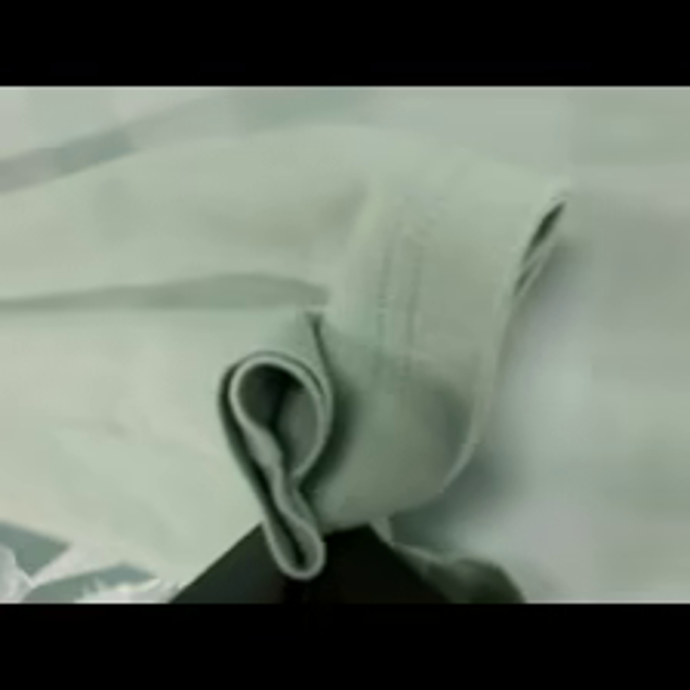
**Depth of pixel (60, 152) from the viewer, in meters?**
0.226m

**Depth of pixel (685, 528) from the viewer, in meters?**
0.173m

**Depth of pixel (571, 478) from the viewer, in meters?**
0.186m

